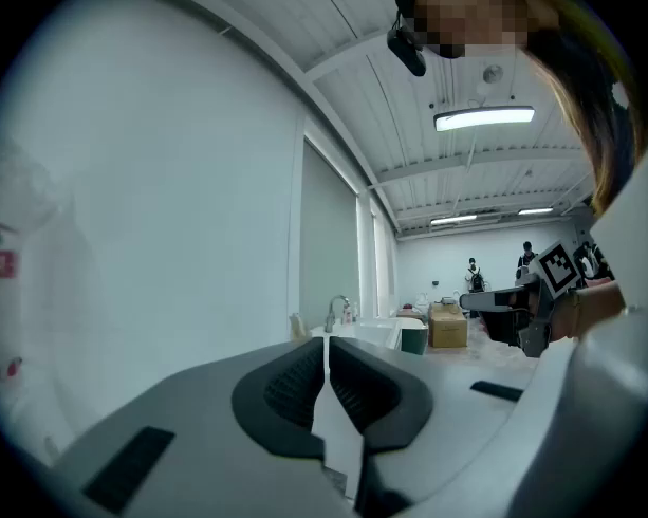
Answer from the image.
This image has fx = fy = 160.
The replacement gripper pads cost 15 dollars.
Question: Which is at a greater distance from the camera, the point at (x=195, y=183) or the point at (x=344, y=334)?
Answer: the point at (x=344, y=334)

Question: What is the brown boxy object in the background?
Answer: It looks like a cardboard box.

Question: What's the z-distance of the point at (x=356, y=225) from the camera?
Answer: roughly 8.3 feet

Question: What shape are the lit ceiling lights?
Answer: They are long and rectangular.

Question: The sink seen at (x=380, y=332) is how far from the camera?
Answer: roughly 3.9 feet

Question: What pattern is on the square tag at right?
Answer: It has a blocky black-and-white pattern, like a fiducial marker.

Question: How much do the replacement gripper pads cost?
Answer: 15 dollars

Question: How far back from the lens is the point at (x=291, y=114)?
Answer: roughly 3.3 feet

